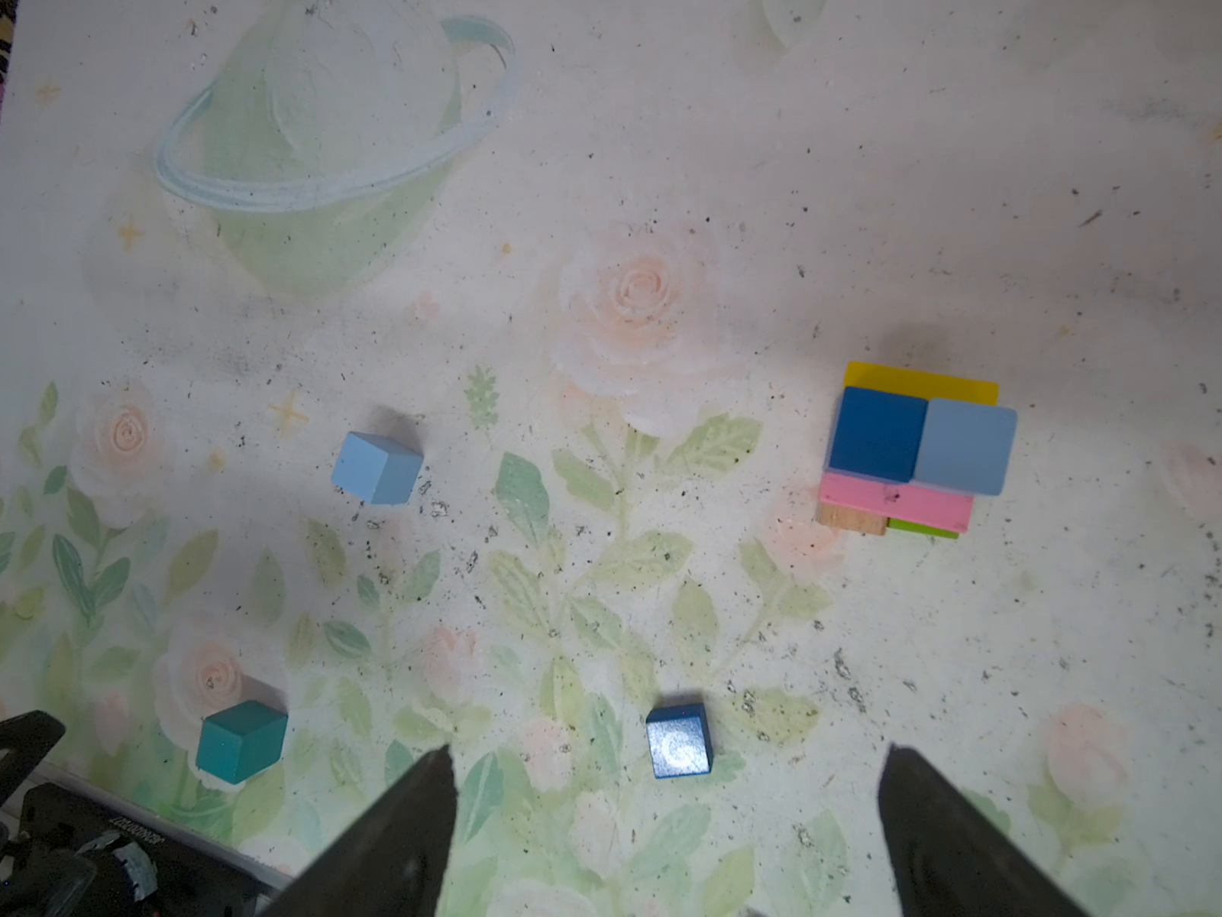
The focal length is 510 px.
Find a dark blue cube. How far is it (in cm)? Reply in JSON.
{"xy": [878, 422], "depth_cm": 19.0}
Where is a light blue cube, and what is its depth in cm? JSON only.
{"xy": [379, 466], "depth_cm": 28.7}
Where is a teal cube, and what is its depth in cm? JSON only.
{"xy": [242, 737], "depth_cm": 30.6}
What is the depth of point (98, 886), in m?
0.310
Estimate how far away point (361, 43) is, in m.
0.328
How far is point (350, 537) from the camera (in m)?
0.325
